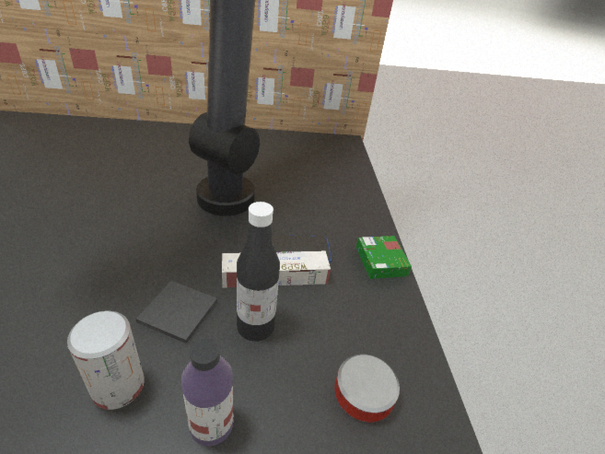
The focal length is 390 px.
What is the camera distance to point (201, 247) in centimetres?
75.3

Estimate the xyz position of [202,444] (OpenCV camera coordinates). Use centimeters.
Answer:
(-12.3, 26.5, 47.5)

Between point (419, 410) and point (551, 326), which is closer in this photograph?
point (419, 410)

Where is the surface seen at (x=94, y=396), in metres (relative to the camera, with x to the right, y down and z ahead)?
(-0.257, 0.209, 0.479)

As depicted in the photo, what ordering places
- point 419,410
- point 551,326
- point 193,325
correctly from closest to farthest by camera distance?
point 419,410
point 193,325
point 551,326

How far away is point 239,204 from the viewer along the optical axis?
828 millimetres

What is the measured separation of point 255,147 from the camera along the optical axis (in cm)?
80.1

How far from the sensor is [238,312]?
578mm

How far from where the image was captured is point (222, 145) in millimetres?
738

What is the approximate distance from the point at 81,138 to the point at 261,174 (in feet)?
1.641

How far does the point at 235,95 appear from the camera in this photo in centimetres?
71.2

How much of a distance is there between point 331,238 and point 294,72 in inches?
21.50

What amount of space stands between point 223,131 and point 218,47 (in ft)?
0.483

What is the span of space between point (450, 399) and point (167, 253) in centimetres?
53.3

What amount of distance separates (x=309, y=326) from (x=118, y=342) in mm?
295

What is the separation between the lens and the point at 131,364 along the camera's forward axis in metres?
0.472

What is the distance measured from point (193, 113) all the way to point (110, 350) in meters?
0.870

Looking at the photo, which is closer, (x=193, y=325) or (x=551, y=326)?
(x=193, y=325)

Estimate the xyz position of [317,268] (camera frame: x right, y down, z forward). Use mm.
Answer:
(25, 73, 684)

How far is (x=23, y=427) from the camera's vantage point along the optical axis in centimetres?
47.1

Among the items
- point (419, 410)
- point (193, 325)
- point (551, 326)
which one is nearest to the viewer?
point (419, 410)

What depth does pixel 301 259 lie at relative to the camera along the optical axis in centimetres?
69.8
